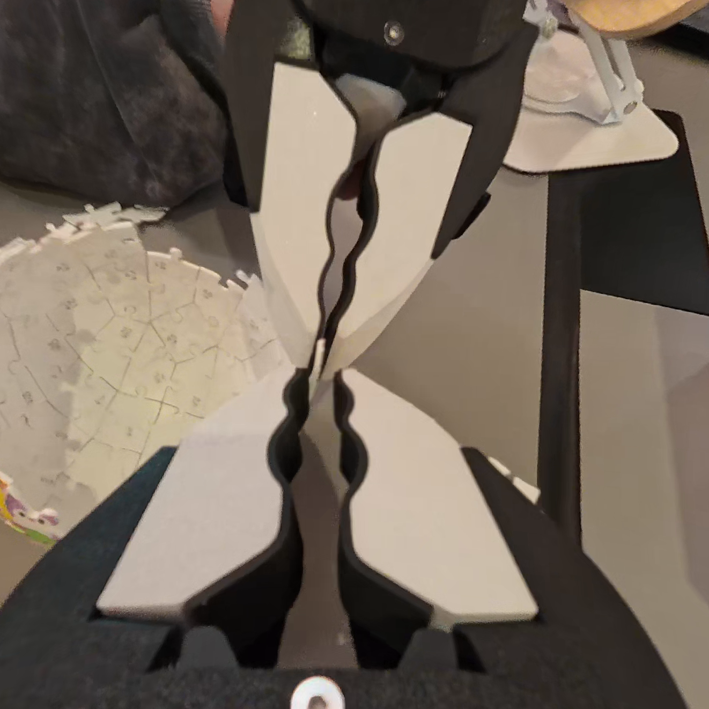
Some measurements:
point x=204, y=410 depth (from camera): 22 cm.
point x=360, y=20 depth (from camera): 14 cm.
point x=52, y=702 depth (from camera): 4 cm.
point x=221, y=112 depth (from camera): 28 cm.
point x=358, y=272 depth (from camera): 15 cm.
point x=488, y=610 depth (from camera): 6 cm.
